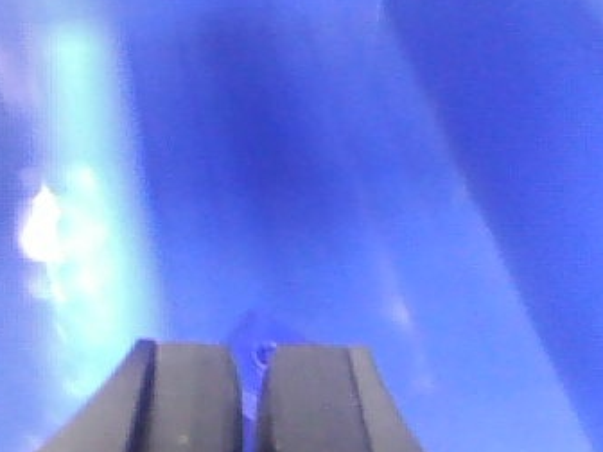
<question>If I'm looking through this camera, how far away is pixel (36, 149)? I need it in cm. Number only.</question>
<answer>54.3</answer>
<question>Distance of pixel (17, 74) from the lens? I need it in cm. Number only.</question>
<answer>58.5</answer>
<question>Pixel (343, 277) to pixel (331, 445), how far? I need it in cm. Number only.</question>
<answer>40.0</answer>
<question>Which has the larger distance to the camera, pixel (331, 445) or pixel (343, 277)?</question>
<answer>pixel (343, 277)</answer>
<question>How far does the camera sit from pixel (417, 370)? I need it in cm. Number only.</question>
<answer>45.8</answer>
